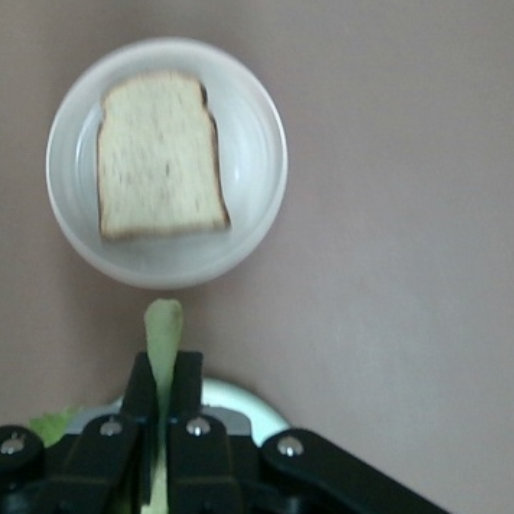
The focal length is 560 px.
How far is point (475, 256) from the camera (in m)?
0.439
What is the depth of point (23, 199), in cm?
49.2
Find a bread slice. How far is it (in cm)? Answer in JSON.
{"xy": [158, 175], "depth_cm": 45.9}
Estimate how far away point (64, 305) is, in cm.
47.8
